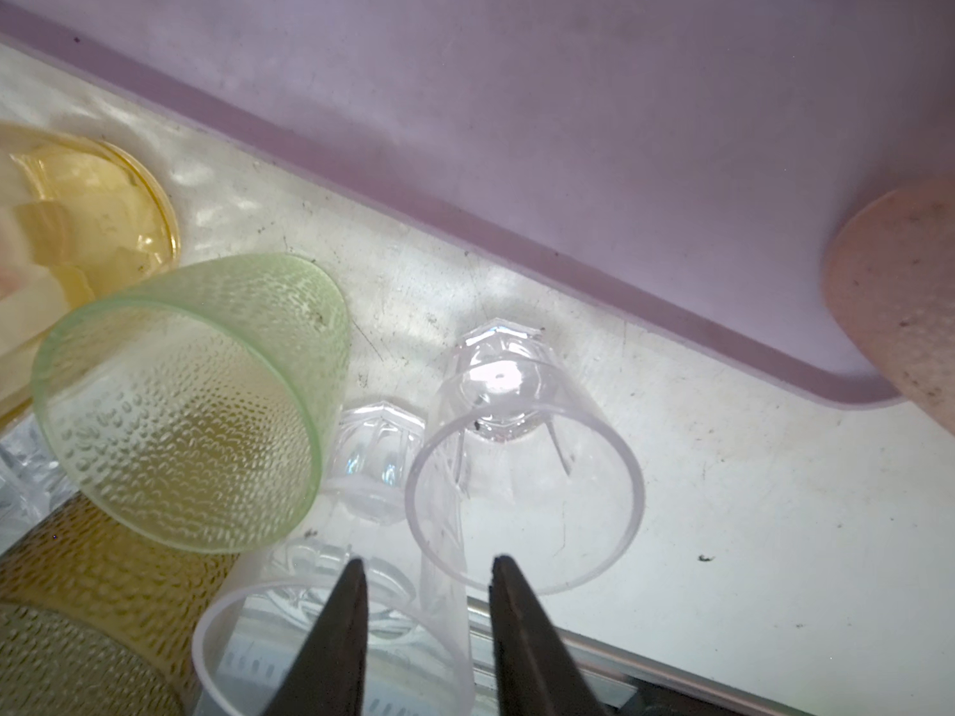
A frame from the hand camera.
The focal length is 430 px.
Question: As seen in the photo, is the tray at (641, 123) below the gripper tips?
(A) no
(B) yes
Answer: A

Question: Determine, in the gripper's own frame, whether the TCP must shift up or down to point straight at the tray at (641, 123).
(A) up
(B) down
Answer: A

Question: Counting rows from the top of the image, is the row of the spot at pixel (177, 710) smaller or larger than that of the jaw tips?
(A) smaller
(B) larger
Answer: B

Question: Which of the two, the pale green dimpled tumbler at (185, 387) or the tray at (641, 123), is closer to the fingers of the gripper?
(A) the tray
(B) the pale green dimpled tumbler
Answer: B

